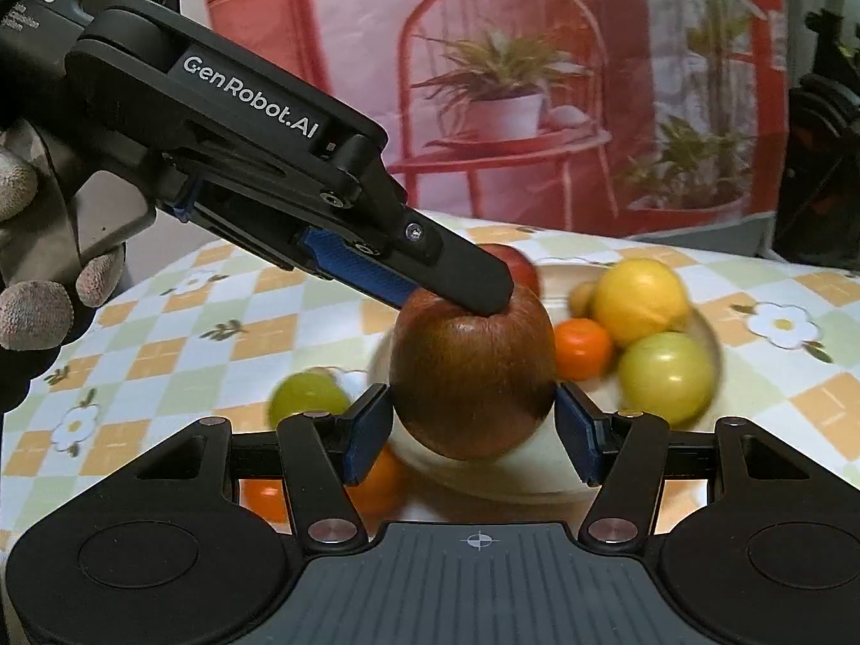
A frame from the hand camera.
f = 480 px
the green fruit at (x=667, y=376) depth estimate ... 206 millimetres
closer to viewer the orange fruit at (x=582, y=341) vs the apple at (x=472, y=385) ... The apple
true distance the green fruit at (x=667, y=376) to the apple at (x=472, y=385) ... 120 millimetres
